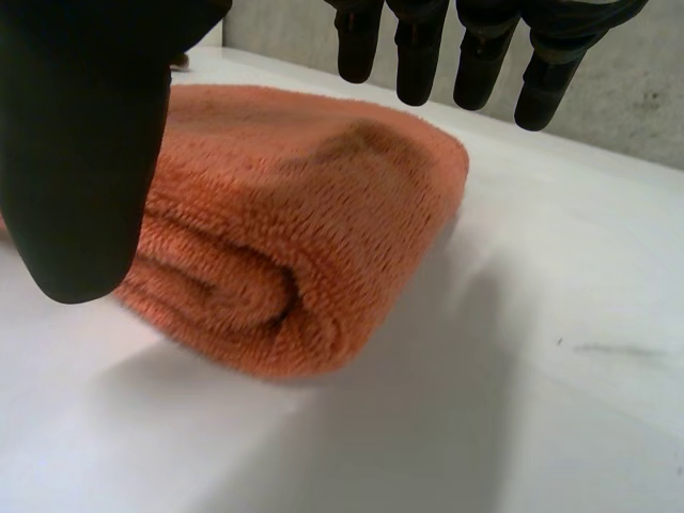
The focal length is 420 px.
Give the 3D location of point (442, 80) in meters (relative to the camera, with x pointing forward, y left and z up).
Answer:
(0.657, -0.164, 0.270)

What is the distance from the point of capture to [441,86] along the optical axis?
66.1 cm

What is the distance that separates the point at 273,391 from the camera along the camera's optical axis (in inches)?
6.08

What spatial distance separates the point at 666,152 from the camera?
53.7 cm

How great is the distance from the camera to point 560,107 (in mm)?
592

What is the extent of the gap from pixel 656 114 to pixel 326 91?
44.3 cm

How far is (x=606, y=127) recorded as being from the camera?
0.566m

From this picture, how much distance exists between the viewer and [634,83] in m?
0.533

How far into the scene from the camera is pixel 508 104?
630 mm

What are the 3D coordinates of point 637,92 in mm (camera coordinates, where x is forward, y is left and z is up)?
(534, -384, 206)

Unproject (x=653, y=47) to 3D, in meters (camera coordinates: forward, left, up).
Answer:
(0.512, -0.387, 0.252)

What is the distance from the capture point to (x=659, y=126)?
0.533 m

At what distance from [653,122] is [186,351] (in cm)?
62.8

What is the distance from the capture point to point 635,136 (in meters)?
0.550
